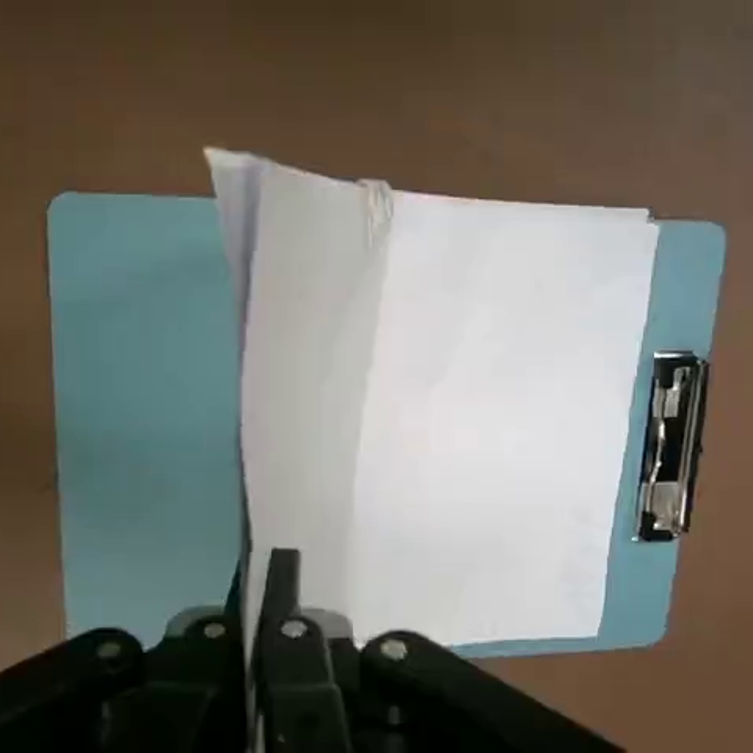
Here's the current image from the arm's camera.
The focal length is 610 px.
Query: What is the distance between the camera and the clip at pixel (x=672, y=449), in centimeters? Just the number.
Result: 30.3
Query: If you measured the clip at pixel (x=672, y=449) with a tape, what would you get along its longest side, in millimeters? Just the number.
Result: 99
